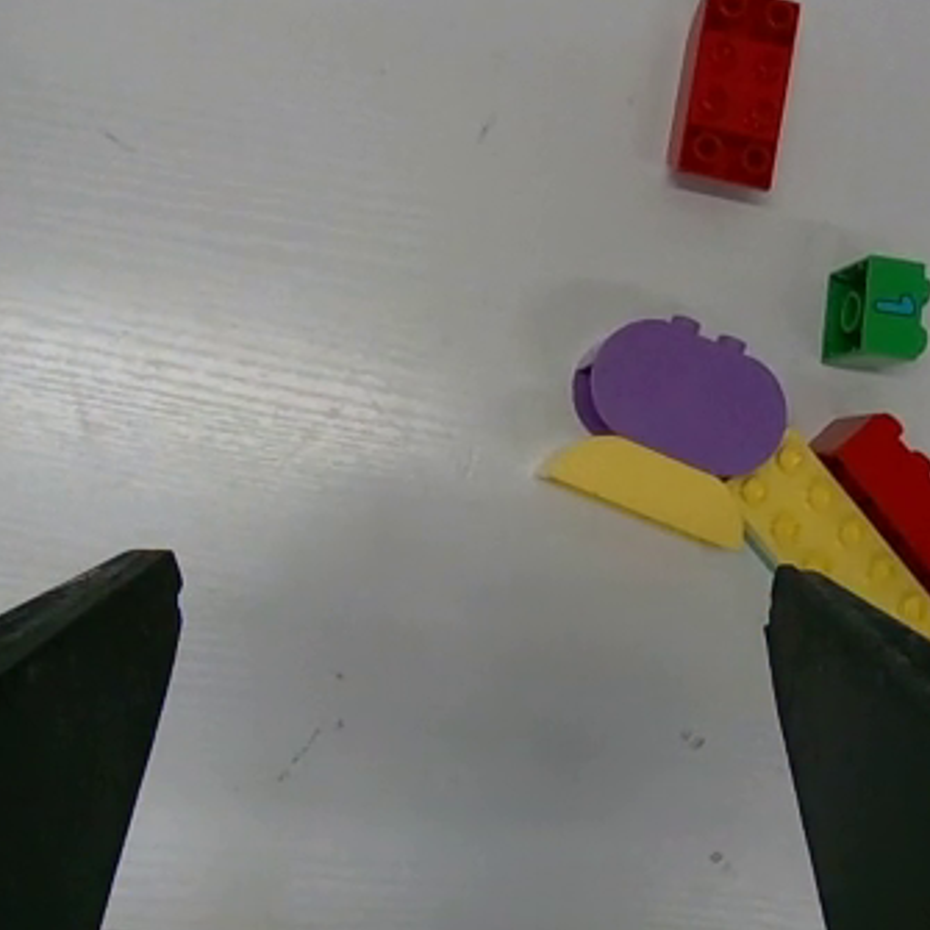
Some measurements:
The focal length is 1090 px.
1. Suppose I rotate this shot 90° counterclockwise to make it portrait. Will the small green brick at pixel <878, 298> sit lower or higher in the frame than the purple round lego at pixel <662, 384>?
higher
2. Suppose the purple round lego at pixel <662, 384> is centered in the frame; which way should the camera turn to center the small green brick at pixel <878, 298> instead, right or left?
right
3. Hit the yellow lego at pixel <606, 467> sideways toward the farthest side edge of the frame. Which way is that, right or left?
left
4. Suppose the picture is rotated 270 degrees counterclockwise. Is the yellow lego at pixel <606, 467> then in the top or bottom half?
bottom
